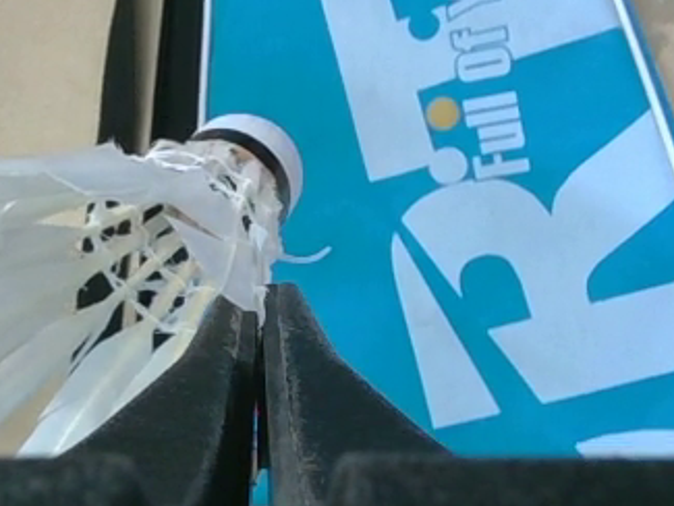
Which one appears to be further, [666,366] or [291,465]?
[666,366]

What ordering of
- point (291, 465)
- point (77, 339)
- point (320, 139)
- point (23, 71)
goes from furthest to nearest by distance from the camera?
point (23, 71) > point (320, 139) > point (77, 339) > point (291, 465)

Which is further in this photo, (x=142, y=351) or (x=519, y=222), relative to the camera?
(x=519, y=222)

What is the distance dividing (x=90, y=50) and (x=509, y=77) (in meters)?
0.167

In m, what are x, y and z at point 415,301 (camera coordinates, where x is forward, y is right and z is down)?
(0.314, 0.026, 0.016)

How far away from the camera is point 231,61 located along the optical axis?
13.32 inches

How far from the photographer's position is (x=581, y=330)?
30.4 cm

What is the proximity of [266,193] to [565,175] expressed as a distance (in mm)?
167

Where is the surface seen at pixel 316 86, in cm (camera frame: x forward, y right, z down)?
(33.3, -0.8, -6.2)

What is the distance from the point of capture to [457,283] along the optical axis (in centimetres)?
31.3

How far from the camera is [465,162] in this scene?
0.319 m

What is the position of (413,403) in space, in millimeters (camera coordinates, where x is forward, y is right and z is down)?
(309, 25, 50)

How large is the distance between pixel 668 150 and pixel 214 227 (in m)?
0.203

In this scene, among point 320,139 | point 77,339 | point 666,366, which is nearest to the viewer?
point 77,339

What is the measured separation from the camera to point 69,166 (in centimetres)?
14.6

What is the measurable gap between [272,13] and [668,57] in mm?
147

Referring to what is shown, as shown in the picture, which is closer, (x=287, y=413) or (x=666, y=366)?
(x=287, y=413)

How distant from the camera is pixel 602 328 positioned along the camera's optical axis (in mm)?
303

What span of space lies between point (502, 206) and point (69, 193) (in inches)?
7.54

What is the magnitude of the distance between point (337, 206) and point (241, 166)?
15.5 centimetres

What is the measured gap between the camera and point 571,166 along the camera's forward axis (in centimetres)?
31.1

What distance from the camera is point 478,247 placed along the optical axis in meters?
0.313

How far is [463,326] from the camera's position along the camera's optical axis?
12.22 inches
